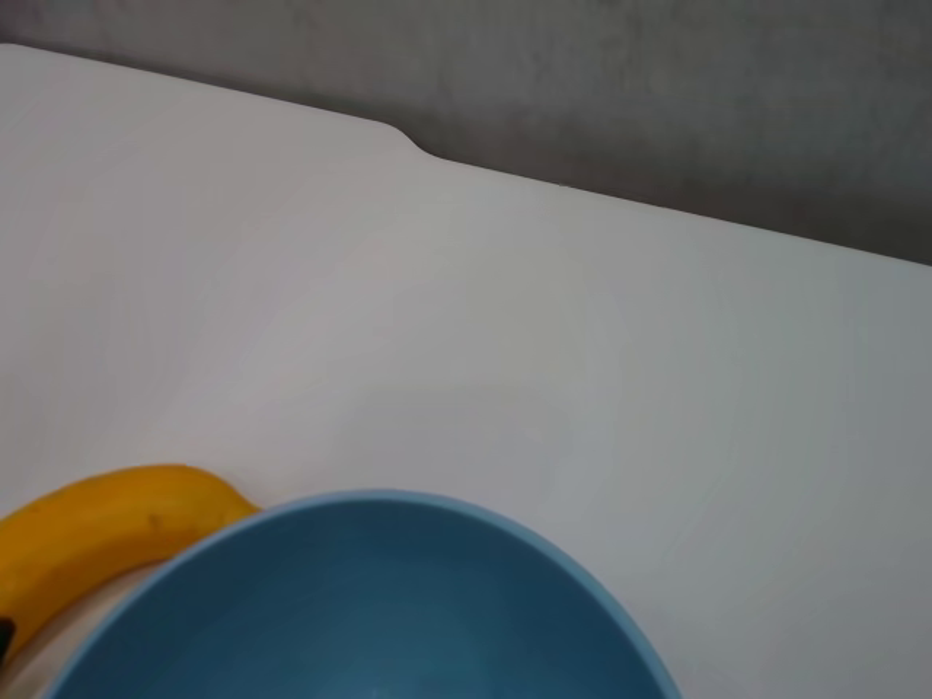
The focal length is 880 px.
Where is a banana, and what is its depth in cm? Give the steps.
Position in the image: (114, 523)
Edge pixels: (69, 486), (121, 573)
Size in the image = √((121 − 69)² + (573 − 486)²) = 101 px
True size ≈ 4.1 cm
Depth = focal length × true size / size in the image = 880 × 4.1 / 101 = 35.7 cm
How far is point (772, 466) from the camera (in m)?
0.382
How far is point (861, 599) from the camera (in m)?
0.333
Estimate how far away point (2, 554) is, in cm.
33.5
